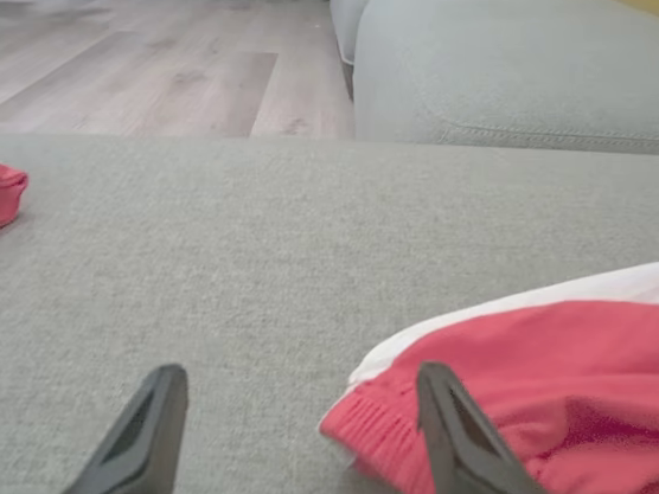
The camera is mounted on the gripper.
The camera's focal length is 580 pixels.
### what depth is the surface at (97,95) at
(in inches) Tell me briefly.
From the viewpoint of this photo, the surface at (97,95) is 69.8 inches away.

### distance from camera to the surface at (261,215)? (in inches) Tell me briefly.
The camera sees the surface at (261,215) at a depth of 11.3 inches.

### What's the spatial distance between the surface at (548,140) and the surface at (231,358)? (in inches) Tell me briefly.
The real-world distance between the surface at (548,140) and the surface at (231,358) is approximately 19.1 inches.

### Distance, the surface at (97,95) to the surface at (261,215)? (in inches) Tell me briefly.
From the surface at (97,95) to the surface at (261,215) it is 66.2 inches.

